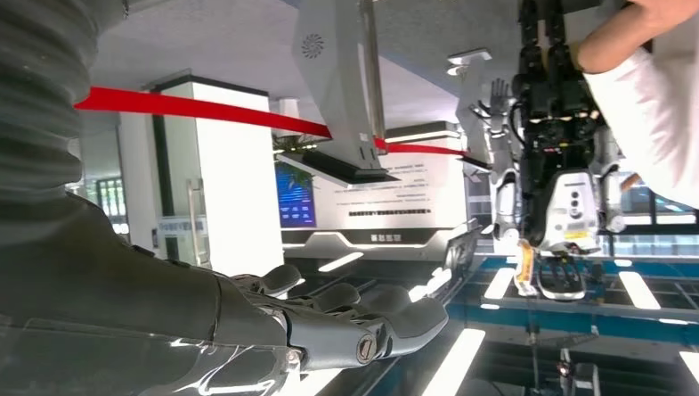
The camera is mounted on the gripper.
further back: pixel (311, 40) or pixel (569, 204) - Pixel (569, 204)
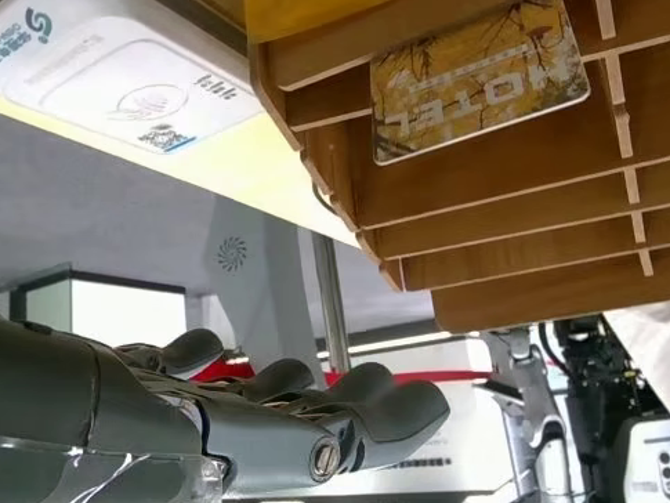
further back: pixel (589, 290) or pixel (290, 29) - Pixel (589, 290)
